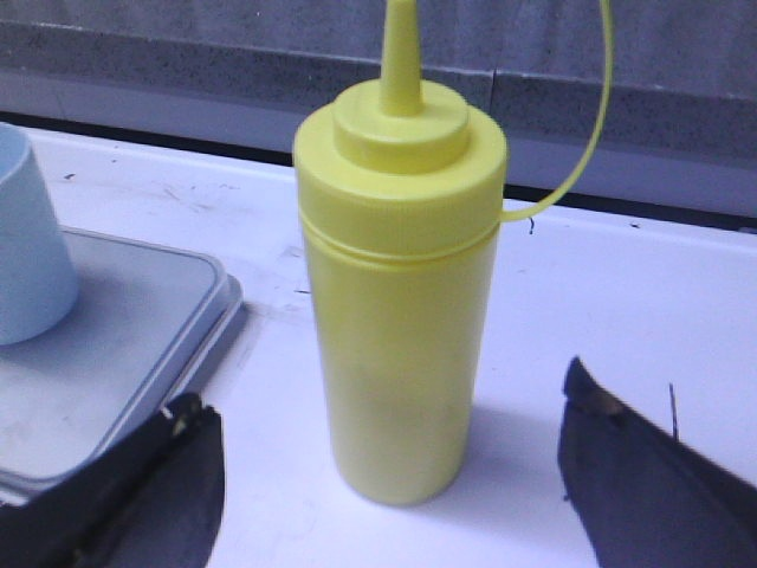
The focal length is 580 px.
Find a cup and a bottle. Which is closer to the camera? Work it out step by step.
Cup: pixel (38, 275), depth: about 26.5 cm
Bottle: pixel (400, 165), depth: about 15.3 cm
Depths: 15.3 < 26.5
Closer to the camera: bottle
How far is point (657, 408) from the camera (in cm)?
29.5
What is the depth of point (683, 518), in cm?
7.2
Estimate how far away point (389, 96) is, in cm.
15.7
